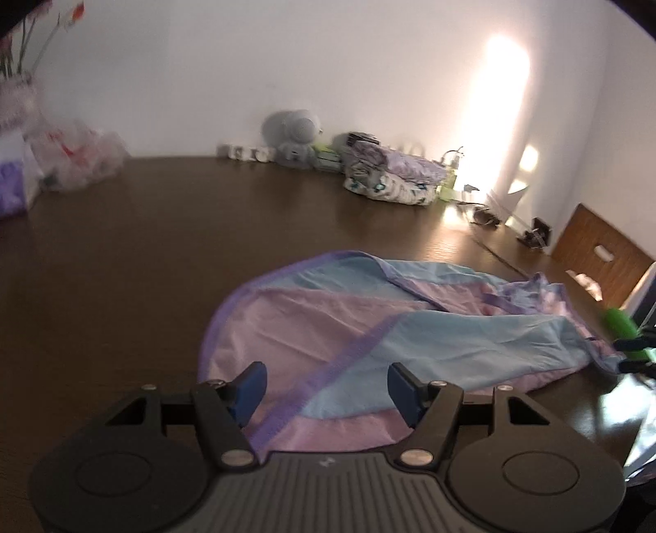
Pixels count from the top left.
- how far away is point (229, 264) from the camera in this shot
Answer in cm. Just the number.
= 26.8
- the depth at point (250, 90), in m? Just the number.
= 0.538
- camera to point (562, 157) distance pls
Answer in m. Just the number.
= 0.926
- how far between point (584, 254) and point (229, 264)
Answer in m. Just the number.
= 1.160
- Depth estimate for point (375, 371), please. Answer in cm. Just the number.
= 19.9
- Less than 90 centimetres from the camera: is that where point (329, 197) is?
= Yes.
